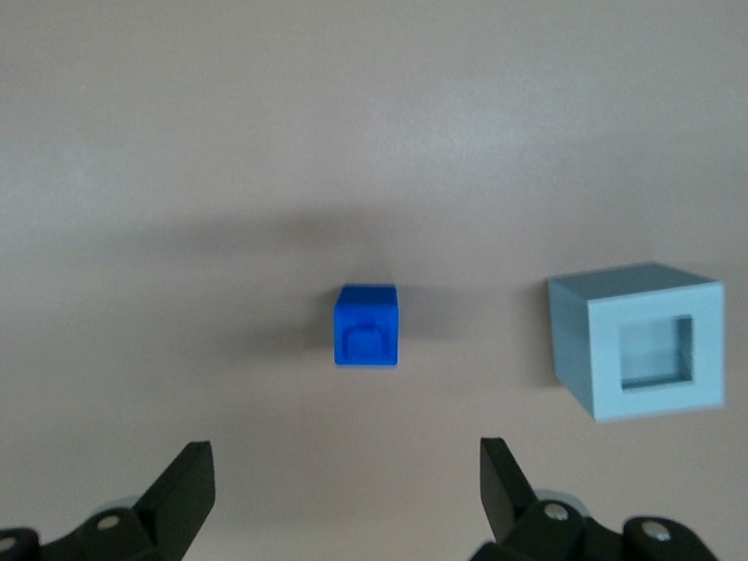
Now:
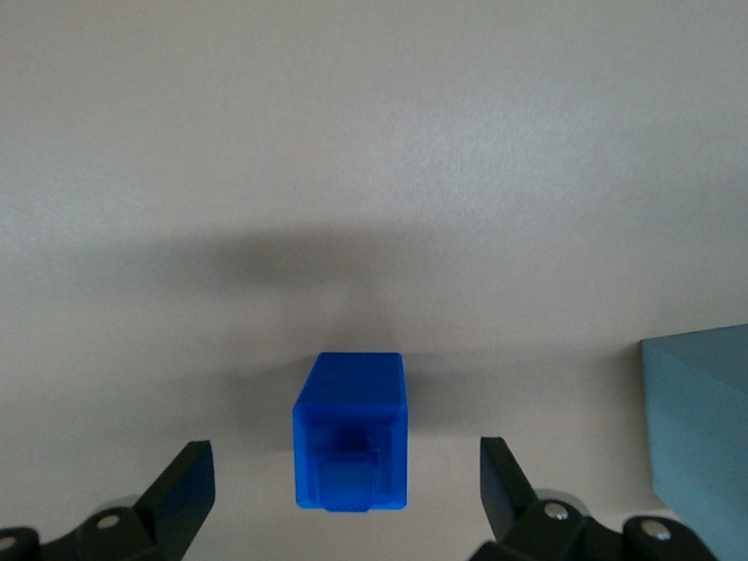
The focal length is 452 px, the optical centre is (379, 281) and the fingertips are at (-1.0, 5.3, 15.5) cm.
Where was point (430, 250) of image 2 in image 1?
[414, 219]
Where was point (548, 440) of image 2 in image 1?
[488, 343]
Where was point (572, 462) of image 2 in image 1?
[503, 358]
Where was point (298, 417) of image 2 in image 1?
[337, 313]
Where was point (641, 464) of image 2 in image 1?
[547, 360]
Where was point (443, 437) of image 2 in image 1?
[420, 340]
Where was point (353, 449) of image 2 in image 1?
[367, 330]
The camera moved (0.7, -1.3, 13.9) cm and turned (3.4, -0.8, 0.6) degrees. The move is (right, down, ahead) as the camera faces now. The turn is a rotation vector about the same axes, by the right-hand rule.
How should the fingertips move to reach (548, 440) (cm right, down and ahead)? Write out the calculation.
Same point in image 1: (488, 343)
Lens distortion: small
Without the rotation = (488, 343) rotated by (-3.4, 0.8, -0.6) degrees = (497, 370)
Disparity in y = 370 − 440 = -70 px
Pixels from centre = 370 − 281 = 89 px
Depth = (focal length × move down − pixels from centre × move ahead) ÷ disparity = (452 × (-1.3) − 89 × 13.9) ÷ (-70) = (-587.6 − 1237.1) ÷ (-70) = -1824.7 ÷ (-70) = 26.1 cm
Right of the camera ≈ 9.9 cm
Down from the camera ≈ 9.3 cm
Offset = (right, down, depth) − fingertips = (9.9, 9.3, 26.1) − (-1.0, 5.3, 15.5) = (10.9, 4.0, 10.6) cm
Between the fingers? no
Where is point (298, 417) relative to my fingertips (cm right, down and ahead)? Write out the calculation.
Same point in image 1: (337, 313)
Lens distortion: small
Without the rotation = (337, 313) rotated by (-3.4, 0.8, -0.6) degrees = (344, 340)
Disparity in y = 340 − 417 = -77 px
Pixels from centre = 340 − 281 = 59 px
Depth = (focal length × move down − pixels from centre × move ahead) ÷ disparity = (452 × (-1.3) − 59 × 13.9) ÷ (-77) = (-587.6 − 820.1) ÷ (-77) = -1407.7 ÷ (-77) = 18.3 cm
Right of the camera = (x − centre x) × depth ÷ focal length = (298 − 379) × 18.3 ÷ 452 = -3.3 cm
Down from the camera = (y − centre y) × depth ÷ focal length = (417 − 281) × 18.3 ÷ 452 = 5.5 cm
Offset = (right, down, depth) − fingertips = (-3.3, 5.5, 18.3) − (-1.0, 5.3, 15.5) = (-2.3, 0.2, 2.8) cm
Between the fingers? no
